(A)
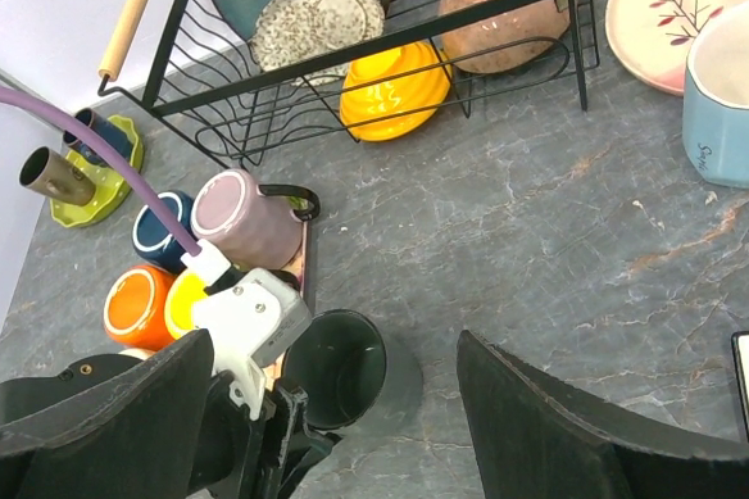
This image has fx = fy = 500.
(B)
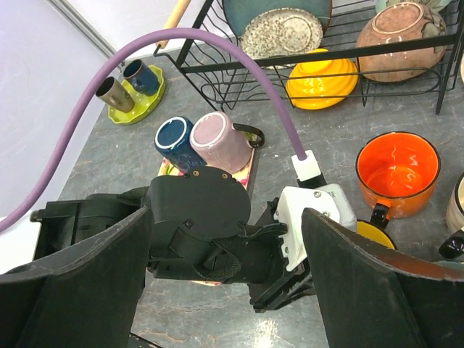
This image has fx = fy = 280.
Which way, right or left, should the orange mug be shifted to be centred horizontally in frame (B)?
left
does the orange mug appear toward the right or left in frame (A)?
left
